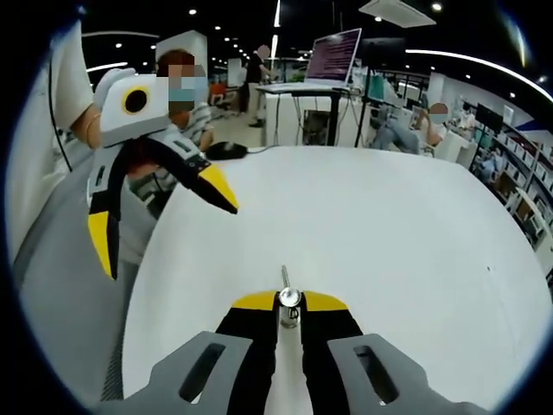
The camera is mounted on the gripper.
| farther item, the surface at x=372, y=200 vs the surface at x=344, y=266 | The surface at x=372, y=200. |
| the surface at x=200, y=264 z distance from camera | 20.0 cm. |
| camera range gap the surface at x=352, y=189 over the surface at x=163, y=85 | 22.2 cm. |
